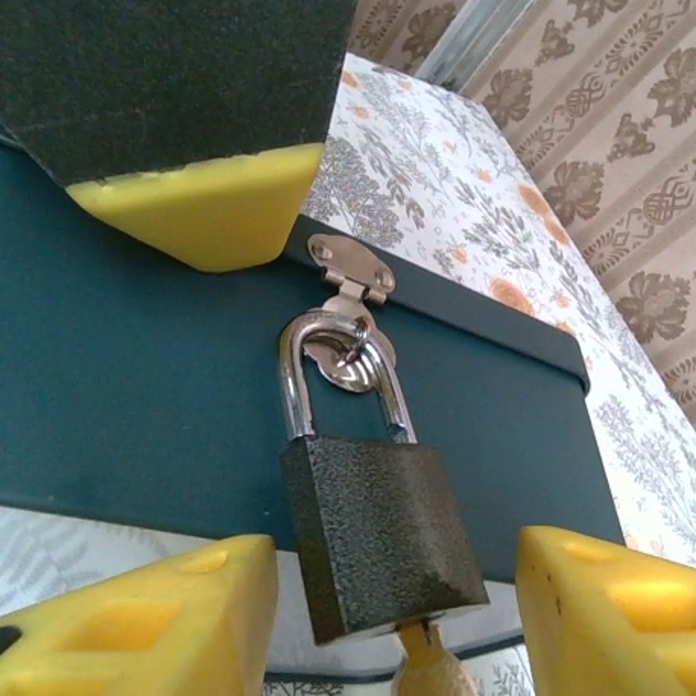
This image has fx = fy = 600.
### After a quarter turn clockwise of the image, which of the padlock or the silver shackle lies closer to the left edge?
the padlock

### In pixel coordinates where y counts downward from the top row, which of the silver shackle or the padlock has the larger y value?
the padlock

